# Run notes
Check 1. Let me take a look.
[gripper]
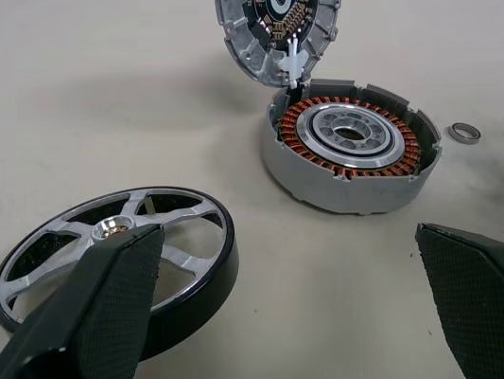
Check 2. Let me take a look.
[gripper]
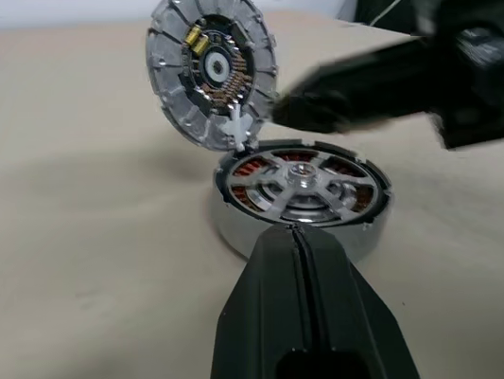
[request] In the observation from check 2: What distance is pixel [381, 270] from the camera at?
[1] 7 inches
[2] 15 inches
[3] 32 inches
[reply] 1
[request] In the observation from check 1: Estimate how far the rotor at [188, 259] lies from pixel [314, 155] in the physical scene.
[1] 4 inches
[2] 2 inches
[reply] 1
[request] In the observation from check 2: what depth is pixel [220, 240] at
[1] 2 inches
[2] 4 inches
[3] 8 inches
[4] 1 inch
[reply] 3
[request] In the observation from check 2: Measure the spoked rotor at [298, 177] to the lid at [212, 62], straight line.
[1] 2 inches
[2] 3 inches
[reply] 2
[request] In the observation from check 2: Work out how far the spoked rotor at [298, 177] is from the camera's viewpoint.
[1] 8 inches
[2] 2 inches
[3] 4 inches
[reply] 1
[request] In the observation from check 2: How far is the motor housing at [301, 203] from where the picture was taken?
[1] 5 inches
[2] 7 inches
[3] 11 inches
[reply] 2
